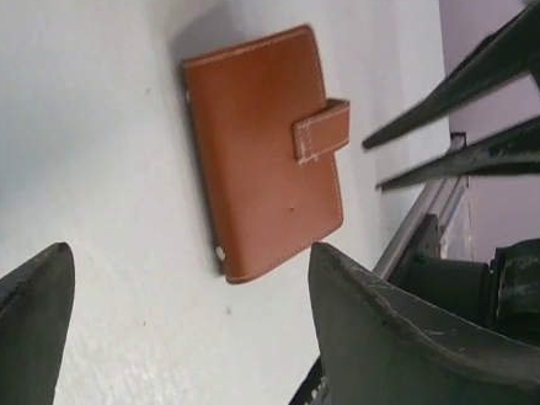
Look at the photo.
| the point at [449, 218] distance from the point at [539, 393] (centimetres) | 64.0 |
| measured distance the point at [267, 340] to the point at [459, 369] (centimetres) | 23.5 |
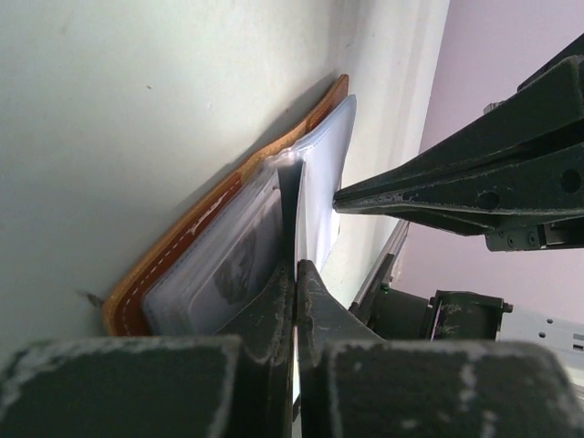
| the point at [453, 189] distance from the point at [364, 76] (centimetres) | 10.8 |
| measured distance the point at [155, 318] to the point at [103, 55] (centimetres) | 5.7 |
